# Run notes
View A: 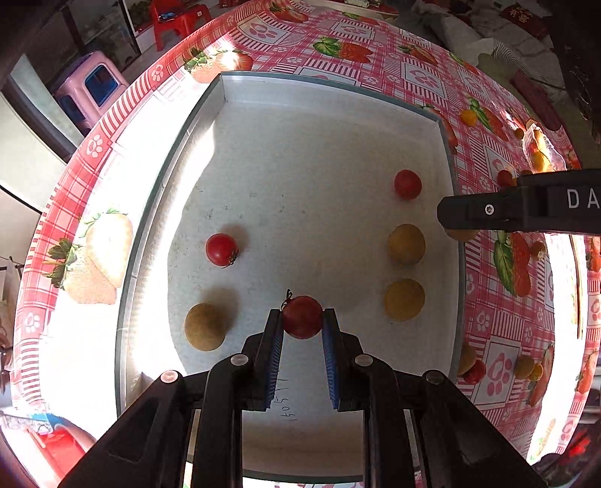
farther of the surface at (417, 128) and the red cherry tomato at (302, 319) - The surface at (417, 128)
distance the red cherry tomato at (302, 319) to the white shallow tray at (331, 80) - 19.1 centimeters
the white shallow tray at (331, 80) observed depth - 15.8 centimeters
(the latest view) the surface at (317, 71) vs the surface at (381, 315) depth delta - 6.4 centimeters
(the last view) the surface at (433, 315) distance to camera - 14.6 centimeters
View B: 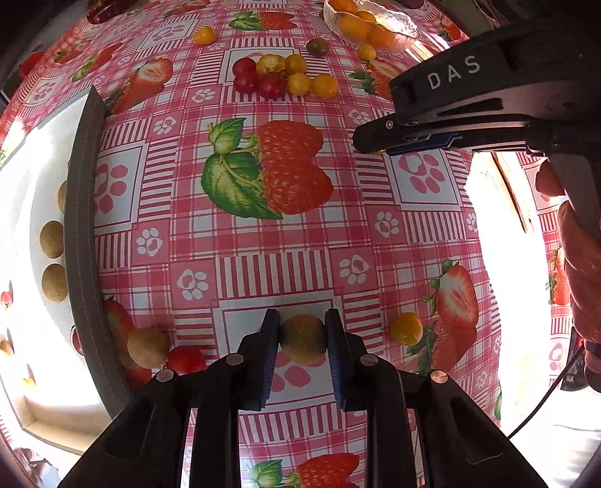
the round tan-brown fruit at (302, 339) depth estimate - 10.5 centimeters
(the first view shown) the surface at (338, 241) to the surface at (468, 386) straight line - 17.5 centimeters
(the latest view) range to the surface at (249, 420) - 11.7 centimeters
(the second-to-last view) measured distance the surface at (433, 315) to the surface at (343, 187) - 11.7 centimeters
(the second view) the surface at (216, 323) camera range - 12.4 centimeters
